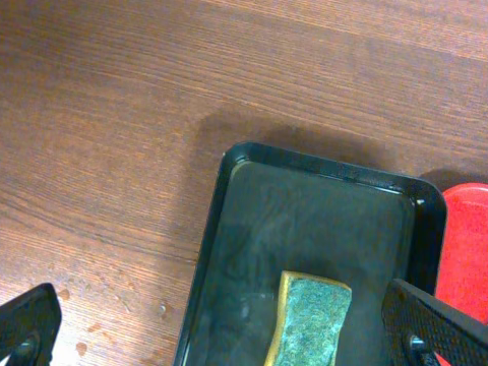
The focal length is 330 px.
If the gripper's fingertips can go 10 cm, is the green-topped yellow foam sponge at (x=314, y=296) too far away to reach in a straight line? yes
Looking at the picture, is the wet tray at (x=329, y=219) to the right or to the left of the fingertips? right
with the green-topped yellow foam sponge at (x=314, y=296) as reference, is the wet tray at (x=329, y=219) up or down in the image up
